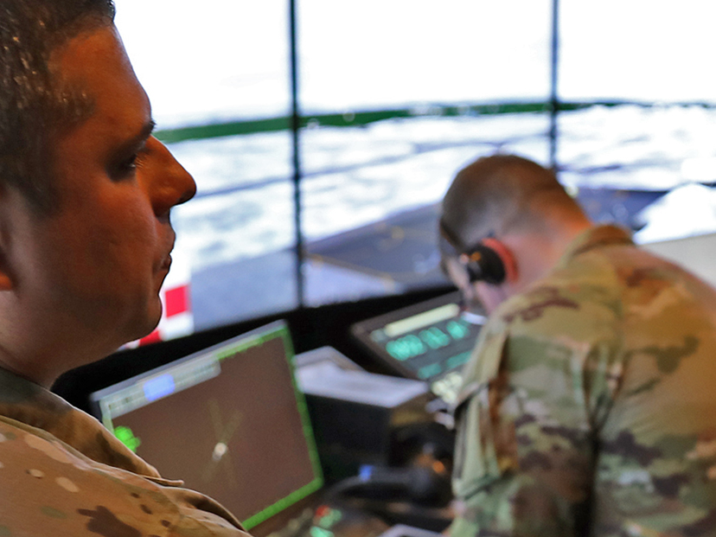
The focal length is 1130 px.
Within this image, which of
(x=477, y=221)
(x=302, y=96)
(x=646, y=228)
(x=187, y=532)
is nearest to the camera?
(x=187, y=532)

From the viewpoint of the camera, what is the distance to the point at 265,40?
355 centimetres

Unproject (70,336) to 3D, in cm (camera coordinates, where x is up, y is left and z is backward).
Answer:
(-5, 19, -79)

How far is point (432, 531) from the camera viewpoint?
2.28 meters

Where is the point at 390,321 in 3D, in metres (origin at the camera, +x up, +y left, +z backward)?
(-0.14, -0.09, -2.94)

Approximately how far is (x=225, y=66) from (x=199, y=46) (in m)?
0.10

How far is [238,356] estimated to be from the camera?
2.21m

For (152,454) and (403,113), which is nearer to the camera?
(152,454)

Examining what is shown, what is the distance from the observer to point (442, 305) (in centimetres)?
306

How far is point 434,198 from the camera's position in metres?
5.03

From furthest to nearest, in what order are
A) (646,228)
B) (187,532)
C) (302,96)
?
(646,228), (302,96), (187,532)

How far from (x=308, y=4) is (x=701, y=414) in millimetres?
2276

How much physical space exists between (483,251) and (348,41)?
227 cm

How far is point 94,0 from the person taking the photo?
794 millimetres

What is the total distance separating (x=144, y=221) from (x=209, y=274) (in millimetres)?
3588

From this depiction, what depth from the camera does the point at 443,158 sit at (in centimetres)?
483

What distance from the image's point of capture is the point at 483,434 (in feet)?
5.50

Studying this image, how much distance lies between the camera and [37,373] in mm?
805

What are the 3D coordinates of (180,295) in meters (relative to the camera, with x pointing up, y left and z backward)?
(-0.07, 0.47, -3.11)

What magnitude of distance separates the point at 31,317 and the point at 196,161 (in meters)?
2.87

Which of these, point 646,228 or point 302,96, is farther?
point 646,228

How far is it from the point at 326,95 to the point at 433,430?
5.72 ft

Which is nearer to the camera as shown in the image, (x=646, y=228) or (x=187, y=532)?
(x=187, y=532)
